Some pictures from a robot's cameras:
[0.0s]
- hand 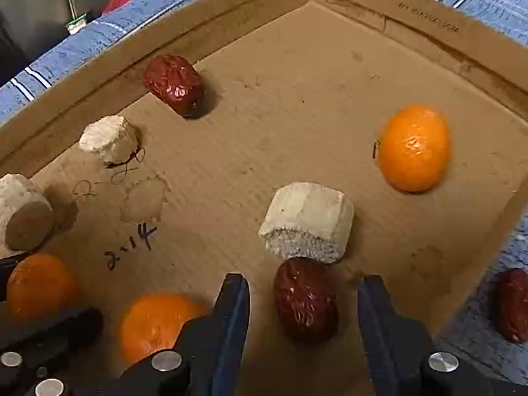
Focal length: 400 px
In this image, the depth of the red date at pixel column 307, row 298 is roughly 13.1 cm.
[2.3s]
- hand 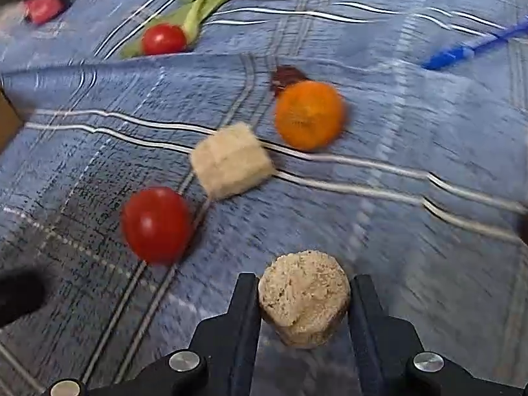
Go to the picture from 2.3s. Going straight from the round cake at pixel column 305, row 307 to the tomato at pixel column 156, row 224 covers 7.4 cm.
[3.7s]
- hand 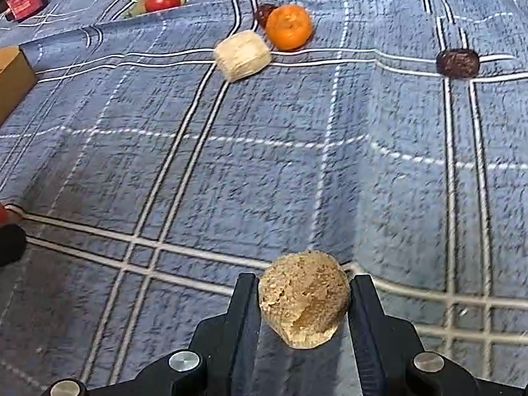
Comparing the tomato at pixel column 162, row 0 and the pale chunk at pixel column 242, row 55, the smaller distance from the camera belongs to the pale chunk.
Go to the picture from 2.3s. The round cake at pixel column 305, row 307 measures 2.7 cm across.
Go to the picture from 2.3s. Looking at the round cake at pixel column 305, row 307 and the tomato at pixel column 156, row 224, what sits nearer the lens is the round cake.
